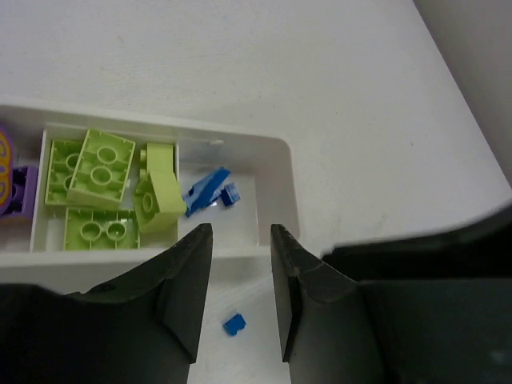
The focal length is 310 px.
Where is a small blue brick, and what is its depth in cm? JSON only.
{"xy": [235, 324], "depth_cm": 25.1}
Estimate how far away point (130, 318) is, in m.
0.05
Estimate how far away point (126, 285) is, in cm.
7.7
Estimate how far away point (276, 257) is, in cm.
12.3
